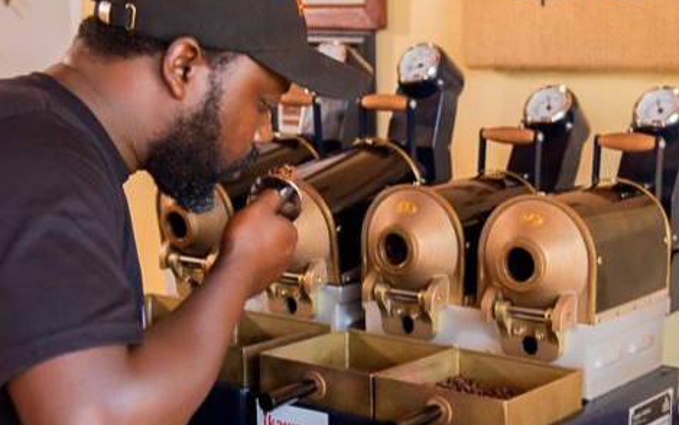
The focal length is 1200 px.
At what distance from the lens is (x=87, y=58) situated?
3.82 feet

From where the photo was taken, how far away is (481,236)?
143 cm

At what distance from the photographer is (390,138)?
1.79 meters

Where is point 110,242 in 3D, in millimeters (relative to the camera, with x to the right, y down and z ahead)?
(-183, 24, 967)

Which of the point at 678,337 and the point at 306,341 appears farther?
the point at 678,337

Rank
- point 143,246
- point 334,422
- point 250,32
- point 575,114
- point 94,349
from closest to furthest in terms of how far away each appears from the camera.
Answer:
point 94,349 → point 250,32 → point 334,422 → point 575,114 → point 143,246

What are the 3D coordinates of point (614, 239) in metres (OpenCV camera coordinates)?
(0.32, 0.03, 1.40)

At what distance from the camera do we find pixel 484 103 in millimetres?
1957

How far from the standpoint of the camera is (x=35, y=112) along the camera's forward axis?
1.03m

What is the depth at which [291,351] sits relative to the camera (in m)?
1.52

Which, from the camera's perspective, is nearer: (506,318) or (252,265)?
(252,265)

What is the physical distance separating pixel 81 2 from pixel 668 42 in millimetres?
1249

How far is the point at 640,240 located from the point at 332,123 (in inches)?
25.3

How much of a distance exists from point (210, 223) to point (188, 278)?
0.10m

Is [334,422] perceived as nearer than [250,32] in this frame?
No

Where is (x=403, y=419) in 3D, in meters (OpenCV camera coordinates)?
(0.07, 0.22, 1.26)

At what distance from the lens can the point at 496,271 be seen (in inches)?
55.0

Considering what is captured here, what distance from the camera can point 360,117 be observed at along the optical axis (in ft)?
6.31

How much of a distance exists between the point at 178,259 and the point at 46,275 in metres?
0.79

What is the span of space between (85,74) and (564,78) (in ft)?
3.02

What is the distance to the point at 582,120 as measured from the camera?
1739mm

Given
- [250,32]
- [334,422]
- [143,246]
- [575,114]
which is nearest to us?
[250,32]

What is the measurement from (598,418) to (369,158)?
20.5 inches
